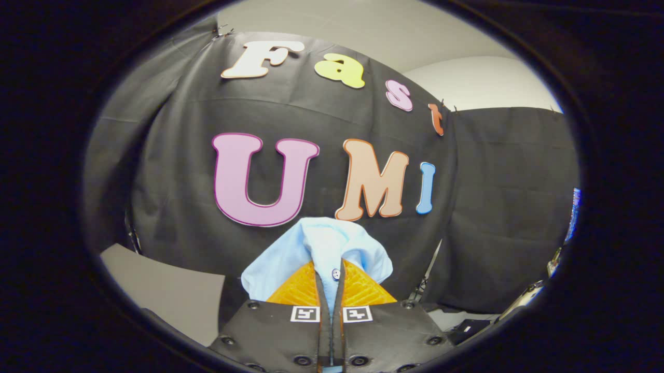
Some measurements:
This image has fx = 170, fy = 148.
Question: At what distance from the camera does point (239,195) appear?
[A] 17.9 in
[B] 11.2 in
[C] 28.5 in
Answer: A

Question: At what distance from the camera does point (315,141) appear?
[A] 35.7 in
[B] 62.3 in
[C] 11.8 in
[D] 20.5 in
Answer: D

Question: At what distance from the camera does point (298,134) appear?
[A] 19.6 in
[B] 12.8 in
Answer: A

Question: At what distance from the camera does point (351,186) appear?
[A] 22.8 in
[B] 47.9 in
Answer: A

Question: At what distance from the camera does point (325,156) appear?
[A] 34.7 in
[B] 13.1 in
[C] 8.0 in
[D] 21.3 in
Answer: D

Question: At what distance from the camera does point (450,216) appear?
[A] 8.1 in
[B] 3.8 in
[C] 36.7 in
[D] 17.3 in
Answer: C

